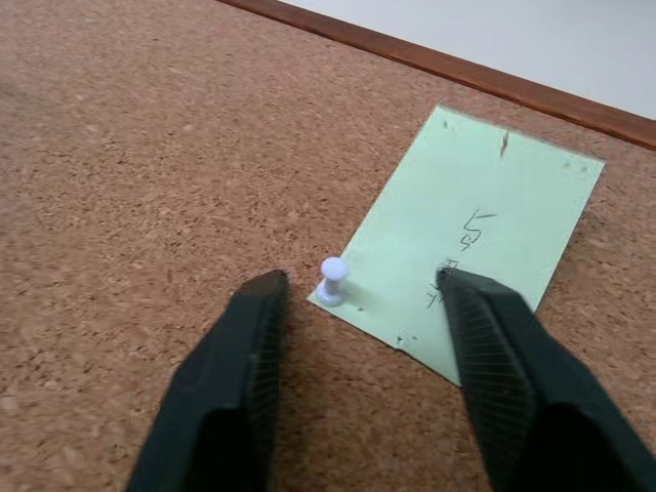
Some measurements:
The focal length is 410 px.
**From this vantage point, how far off is the spot at pixel (148, 416) (cm)? Answer in JSON.**
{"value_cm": 8.6}

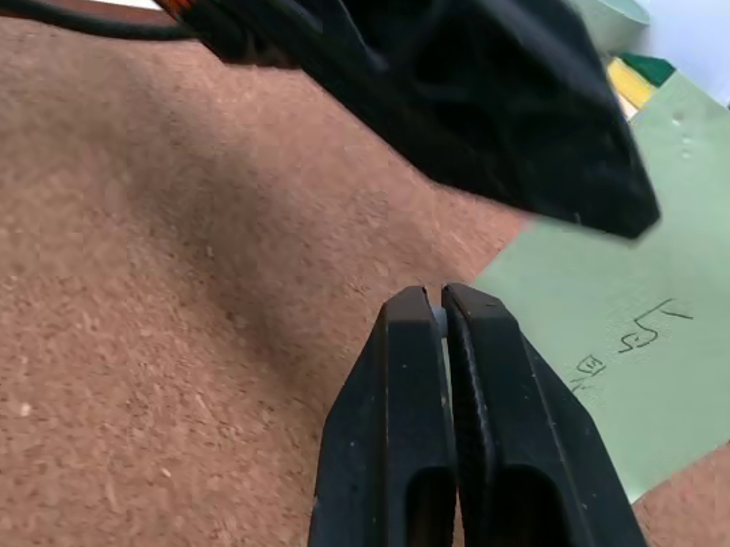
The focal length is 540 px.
**From this vantage point, how far off is the green note at (676, 351) (cm)? Answer in JSON.**
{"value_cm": 11.7}

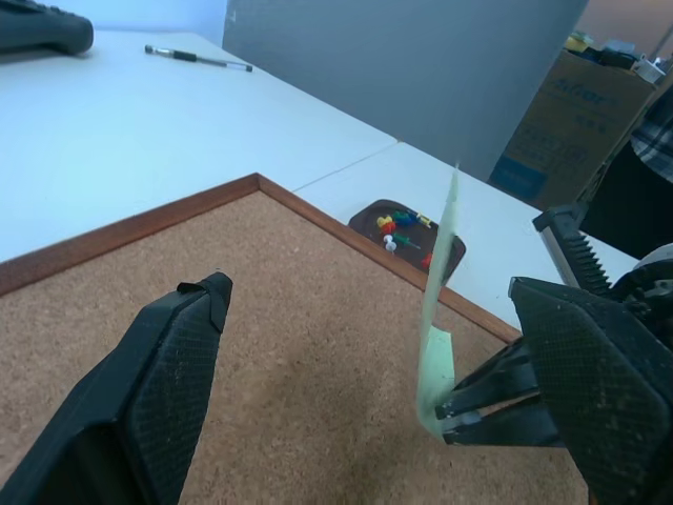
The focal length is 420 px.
**From this vantage point, how far off is the spot at pixel (571, 325) (cm)? Answer in JSON.**
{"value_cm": 7.8}

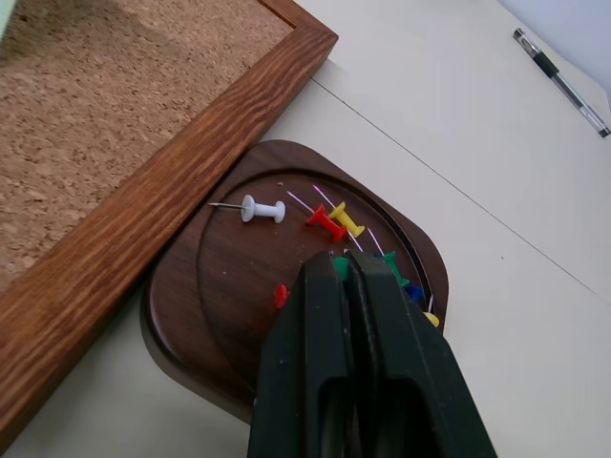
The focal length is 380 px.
**From this vantage point, how far off is the spot at pixel (362, 281) (cm)? Answer in JSON.**
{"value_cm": 7.7}

